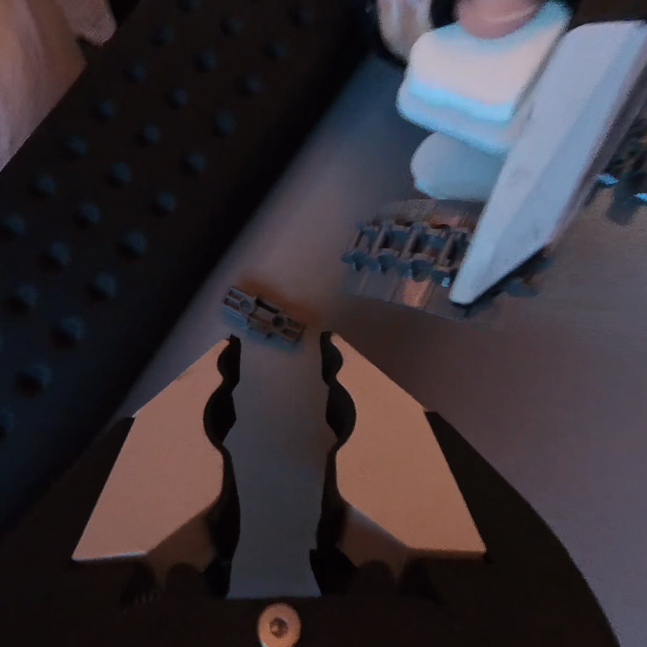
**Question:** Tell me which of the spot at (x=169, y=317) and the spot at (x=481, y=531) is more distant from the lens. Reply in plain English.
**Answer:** The spot at (x=169, y=317), it's more distant.

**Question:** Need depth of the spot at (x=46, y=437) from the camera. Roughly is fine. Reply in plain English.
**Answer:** Approximately 13 cm.

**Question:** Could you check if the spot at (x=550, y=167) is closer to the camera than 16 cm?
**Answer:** yes

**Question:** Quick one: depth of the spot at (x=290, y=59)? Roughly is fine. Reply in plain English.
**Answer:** Around 18 cm.

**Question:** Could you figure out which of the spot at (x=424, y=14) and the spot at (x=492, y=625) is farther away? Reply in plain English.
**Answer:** Looks like the spot at (x=424, y=14).

